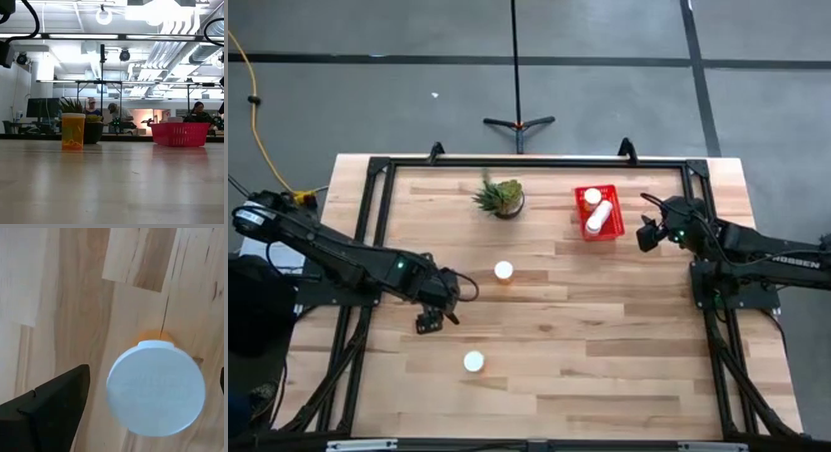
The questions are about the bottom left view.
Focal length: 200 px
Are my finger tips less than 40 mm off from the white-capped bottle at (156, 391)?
yes
